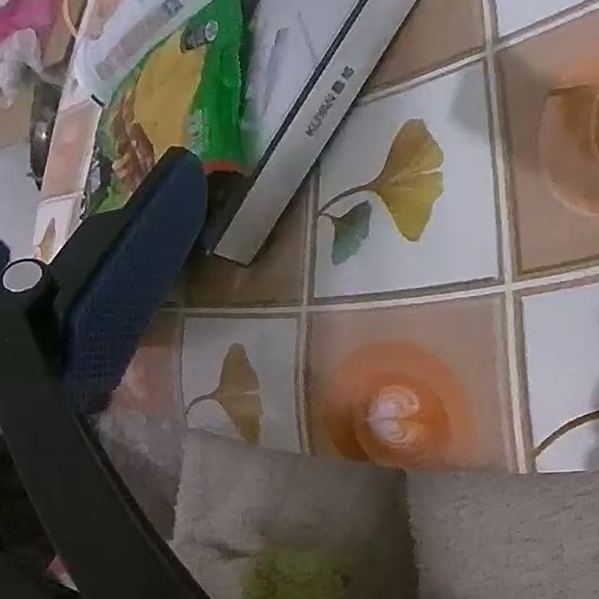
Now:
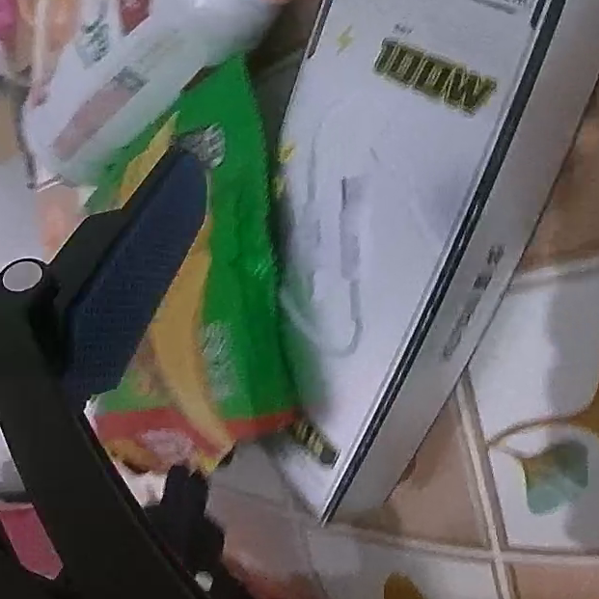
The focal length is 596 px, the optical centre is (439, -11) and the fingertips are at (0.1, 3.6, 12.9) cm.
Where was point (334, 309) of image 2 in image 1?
[258, 100]
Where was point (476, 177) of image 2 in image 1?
[341, 22]
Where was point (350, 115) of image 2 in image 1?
out of view
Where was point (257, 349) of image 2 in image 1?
[221, 126]
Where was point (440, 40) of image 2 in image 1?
out of view
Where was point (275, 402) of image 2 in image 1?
[227, 153]
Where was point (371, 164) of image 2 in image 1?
[293, 21]
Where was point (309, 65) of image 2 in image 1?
out of view
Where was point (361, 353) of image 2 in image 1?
[263, 123]
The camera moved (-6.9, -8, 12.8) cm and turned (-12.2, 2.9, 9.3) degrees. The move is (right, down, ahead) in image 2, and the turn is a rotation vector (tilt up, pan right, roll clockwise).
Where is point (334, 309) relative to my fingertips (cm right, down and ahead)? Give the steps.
Match in image 1: (258, 100)
Lens distortion: too large to triangulate
Estimated depth ≈ 14.7 cm
Right of the camera ≈ -2.9 cm
Down from the camera ≈ 8.9 cm
Offset = (right, down, depth) − fingertips = (-2.9, 8.9, 14.7) − (0.1, 3.6, 12.9) = (-3.0, 5.3, 1.8) cm
Between the fingers? no
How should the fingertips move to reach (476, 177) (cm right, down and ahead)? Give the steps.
Match in image 1: (341, 22)
Lens distortion: small
Corrected for the turn = (341, 22) rotated by (12.2, -2.9, -9.3) degrees = (305, -87)
Parallax in y = -87 − 177 = -264 px
Pixels from centre = -87 − (-11) = -76 px
Depth = (focal length × move down − pixels from centre × move ahead) ÷ parallax = (596 × (-8) − (-76) × 12.8) ÷ (-264) = (-4768 − (-972.8)) ÷ (-264) = -3795.2 ÷ (-264) = 14.4 cm
Right of the camera ≈ 0.9 cm
Down from the camera ≈ 4.7 cm
Offset = (right, down, depth) − fingertips = (0.9, 4.7, 14.4) − (0.1, 3.6, 12.9) = (0.8, 1.1, 1.5) cm
Between the fingers? maybe
